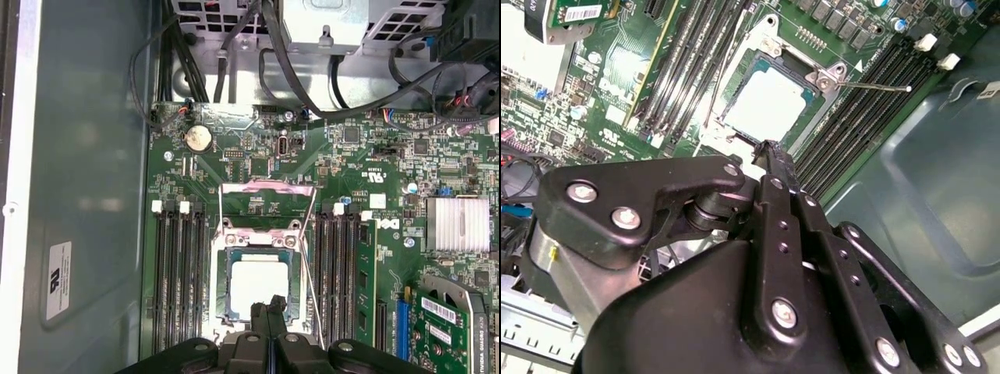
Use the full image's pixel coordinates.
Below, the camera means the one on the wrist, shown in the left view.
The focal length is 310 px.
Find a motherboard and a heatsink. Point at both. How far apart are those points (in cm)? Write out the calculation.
Motherboard: pixel (257, 167), depth: about 24.9 cm
Heatsink: pixel (458, 223), depth: about 24.3 cm
Difference in the image plane: about 16.6 cm
Depth difference = 24.9 - 24.3 = 0.6 cm
Total distance = sqrt(difference in the image plane^2 + depth difference^2) = sqrt(16.6^2 + 0.6^2) = 16.6 cm
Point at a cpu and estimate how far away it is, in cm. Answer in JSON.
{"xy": [257, 284], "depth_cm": 23.6}
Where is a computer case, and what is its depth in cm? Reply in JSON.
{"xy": [94, 156], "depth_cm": 16.2}
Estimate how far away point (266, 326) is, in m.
0.127
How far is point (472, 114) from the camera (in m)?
0.252
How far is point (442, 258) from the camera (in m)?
0.250
